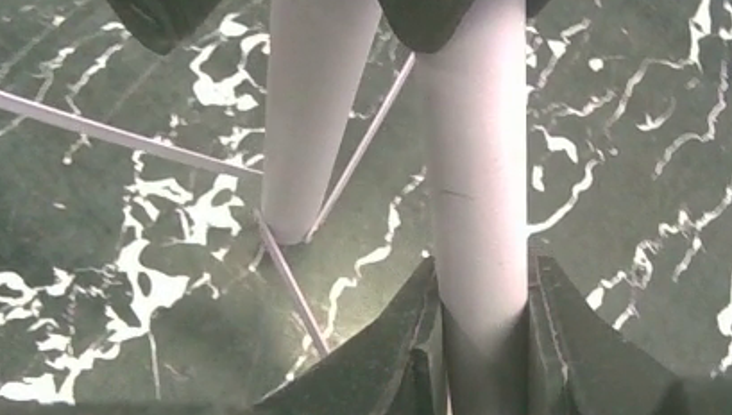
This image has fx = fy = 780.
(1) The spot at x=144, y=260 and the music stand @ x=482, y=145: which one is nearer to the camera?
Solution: music stand @ x=482, y=145
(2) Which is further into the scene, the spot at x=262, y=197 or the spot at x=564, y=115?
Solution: spot at x=564, y=115
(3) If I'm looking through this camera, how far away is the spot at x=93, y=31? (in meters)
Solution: 0.332
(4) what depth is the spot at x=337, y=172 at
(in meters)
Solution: 0.331
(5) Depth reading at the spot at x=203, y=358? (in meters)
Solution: 0.306
